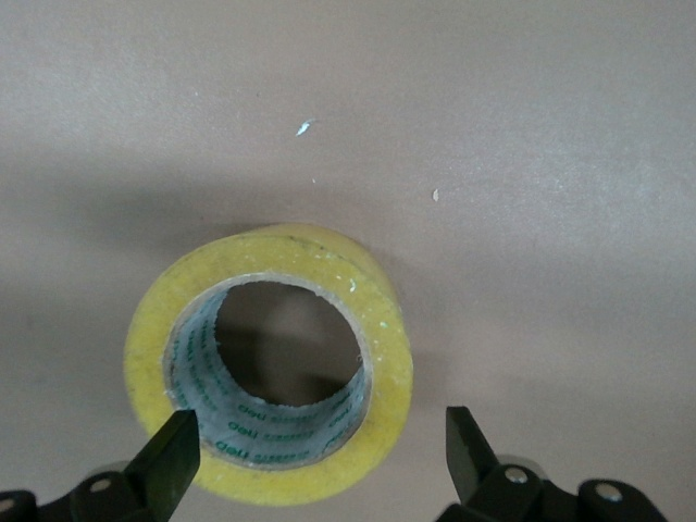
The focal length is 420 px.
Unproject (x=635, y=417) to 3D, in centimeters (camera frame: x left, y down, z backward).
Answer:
(-13.3, 7.2, -19.4)

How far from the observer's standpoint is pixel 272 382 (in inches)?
7.96

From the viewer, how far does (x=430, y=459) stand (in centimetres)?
20.2

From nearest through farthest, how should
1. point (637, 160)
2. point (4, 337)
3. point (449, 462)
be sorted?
point (449, 462) < point (637, 160) < point (4, 337)

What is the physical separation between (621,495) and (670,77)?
0.164 meters

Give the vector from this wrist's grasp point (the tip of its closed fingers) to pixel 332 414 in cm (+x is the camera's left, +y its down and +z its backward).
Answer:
(-0.3, 0.8, -2.3)

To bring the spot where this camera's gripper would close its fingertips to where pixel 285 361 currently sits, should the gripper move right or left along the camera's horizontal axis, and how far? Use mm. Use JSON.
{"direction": "left", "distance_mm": 20}

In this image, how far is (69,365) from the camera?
0.673ft

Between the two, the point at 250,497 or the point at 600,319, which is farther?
the point at 600,319

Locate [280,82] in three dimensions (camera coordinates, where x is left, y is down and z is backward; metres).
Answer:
(0.030, -0.077, -0.178)

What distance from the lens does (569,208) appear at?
0.592ft

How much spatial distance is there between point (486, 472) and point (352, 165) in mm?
126

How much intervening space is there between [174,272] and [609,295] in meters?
0.182

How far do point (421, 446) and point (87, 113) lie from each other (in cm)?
21.7

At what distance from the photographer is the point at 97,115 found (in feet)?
0.607

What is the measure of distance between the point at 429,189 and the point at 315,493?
131mm

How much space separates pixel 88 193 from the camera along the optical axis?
0.191 m

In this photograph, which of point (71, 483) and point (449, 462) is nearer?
point (449, 462)

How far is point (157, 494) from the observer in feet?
0.385

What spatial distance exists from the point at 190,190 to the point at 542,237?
0.514 feet

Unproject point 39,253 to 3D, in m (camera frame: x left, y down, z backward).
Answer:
(0.147, -0.004, -0.197)

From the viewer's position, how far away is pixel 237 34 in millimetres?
176

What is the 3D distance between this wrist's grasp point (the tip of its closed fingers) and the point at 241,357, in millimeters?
57

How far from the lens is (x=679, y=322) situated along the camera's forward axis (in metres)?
0.186

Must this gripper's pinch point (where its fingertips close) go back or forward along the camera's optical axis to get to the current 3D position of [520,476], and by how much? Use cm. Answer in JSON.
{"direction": "back", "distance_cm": 6.2}

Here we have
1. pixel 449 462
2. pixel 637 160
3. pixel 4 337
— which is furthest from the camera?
pixel 4 337
